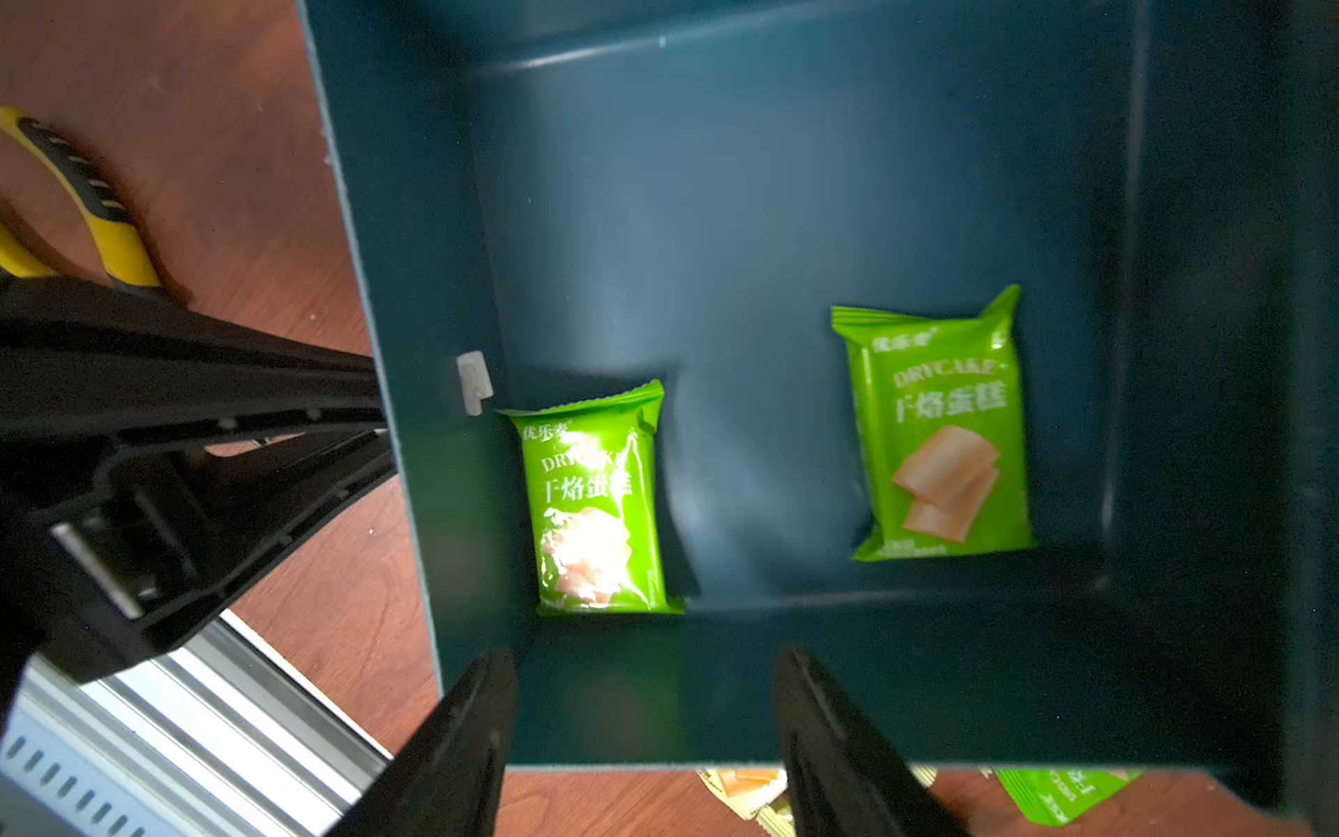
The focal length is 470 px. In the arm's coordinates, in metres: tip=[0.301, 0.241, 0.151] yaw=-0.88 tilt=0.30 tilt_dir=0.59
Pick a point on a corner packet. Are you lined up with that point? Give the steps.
Corner packet: at (598, 499)
Spot straight below the gripper: (646, 515)
Error right in the picture ~ -0.019 m
Error up in the picture ~ 0.005 m
Picture right, in the arm's axes = (cos(yaw), sin(yaw)) = (cos(-0.88), sin(-0.88)) = (0.637, -0.771)
Picture up, in the arm's axes = (-sin(yaw), cos(yaw)) = (0.771, 0.637)
Move = error right * picture right + error up * picture up = -0.019 * (0.637, -0.771) + 0.005 * (0.771, 0.637) = (-0.008, 0.018) m
Goal = tip + move = (0.301, 0.241) + (-0.008, 0.018) = (0.293, 0.259) m
Distance to move = sqrt((-0.008)**2 + 0.018**2) = 0.01970 m
Lined up (within 0.02 m)? 0.01970 < 0.02, so yes
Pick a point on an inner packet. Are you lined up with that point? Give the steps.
Inner packet: at (941, 429)
Spot straight below the gripper: (646, 515)
Error right in the picture ~ 0.105 m
Error up in the picture ~ 0.034 m
Picture right, in the arm's axes = (cos(yaw), sin(yaw)) = (cos(-0.88), sin(-0.88)) = (0.637, -0.771)
Picture up, in the arm's axes = (-sin(yaw), cos(yaw)) = (0.771, 0.637)
Move = error right * picture right + error up * picture up = 0.105 * (0.637, -0.771) + 0.034 * (0.771, 0.637) = (0.093, -0.059) m
Goal = tip + move = (0.301, 0.241) + (0.093, -0.059) = (0.394, 0.182) m
Distance to move = sqrt(0.093**2 + (-0.059)**2) = 0.110 m
Lined up (within 0.02 m)? 0.110 >= 0.02, so no
